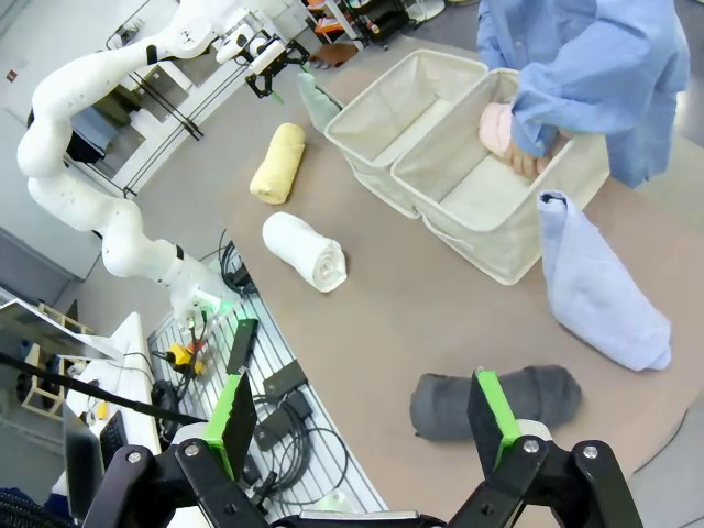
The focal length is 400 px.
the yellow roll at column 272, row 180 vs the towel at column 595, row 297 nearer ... The towel
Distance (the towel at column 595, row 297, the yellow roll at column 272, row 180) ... 715 millimetres
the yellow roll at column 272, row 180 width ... 83 millimetres
